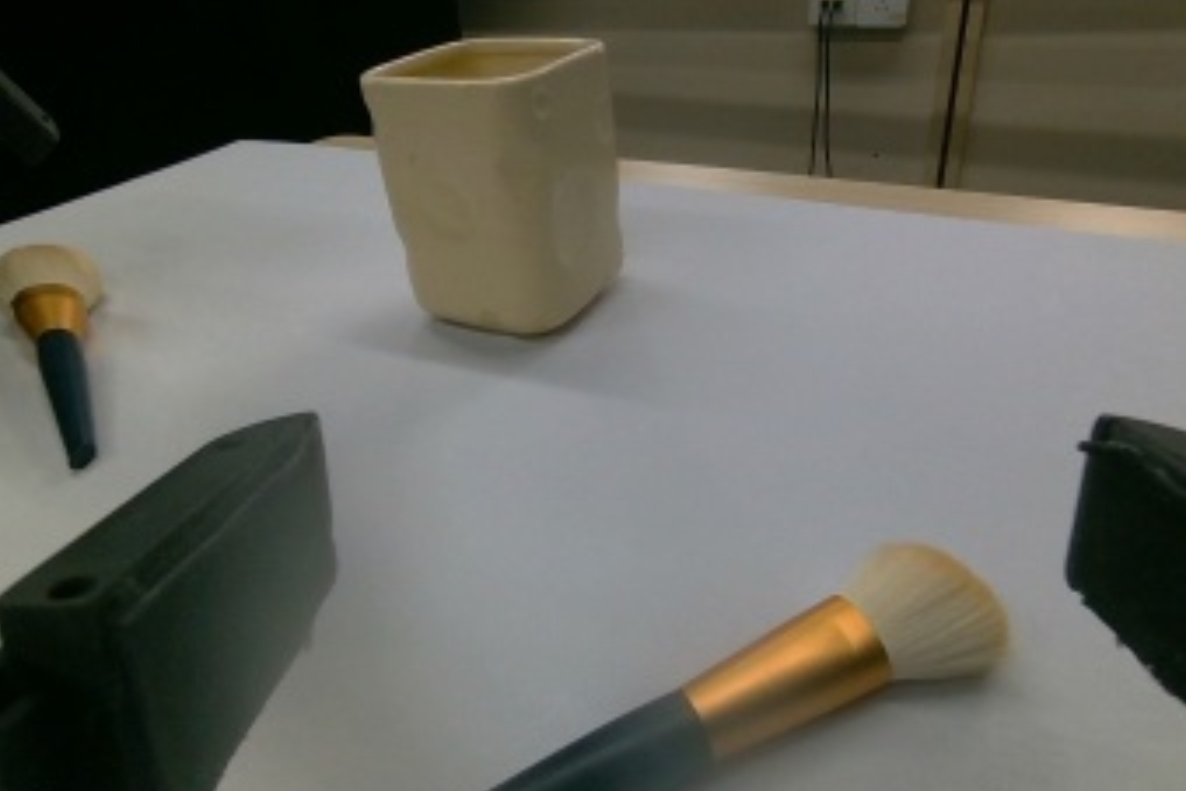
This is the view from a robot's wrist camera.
Estimate the camera's range to the golden ferrule at (816, 663). No need to be exact.

roughly 171 mm

Need depth of the cup at (488, 106) from the camera. No need to be exact.

roughly 271 mm

will need to grip the cup at (488, 106), how wide is it
No need to be exact.

roughly 96 mm

How far is the makeup brush at (911, 624) from where the picture was taken? No need to be exact.

roughly 174 mm

What's the real length of the cup at (488, 106), longest dimension? No need to be exact.

roughly 136 mm

